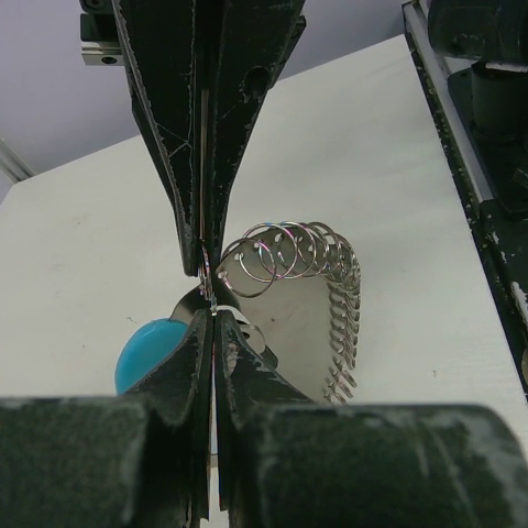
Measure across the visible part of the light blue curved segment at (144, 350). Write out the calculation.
Physical span ≈ 3.5 cm
Endpoints: (115, 380), (174, 321)
Apparent span = √((174 - 115)² + (380 - 321)²) = 83 px
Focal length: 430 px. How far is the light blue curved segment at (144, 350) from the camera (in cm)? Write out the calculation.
Depth = focal length · physical span / apparent span = 430 · 3.5 / 83 = 18.1 cm
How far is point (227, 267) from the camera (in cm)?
15.9
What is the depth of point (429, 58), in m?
0.471
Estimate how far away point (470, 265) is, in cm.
30.2
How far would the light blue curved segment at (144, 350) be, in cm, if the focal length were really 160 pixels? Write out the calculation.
Depth = focal length · physical span / apparent span = 160 · 3.5 / 83 = 6.7 cm
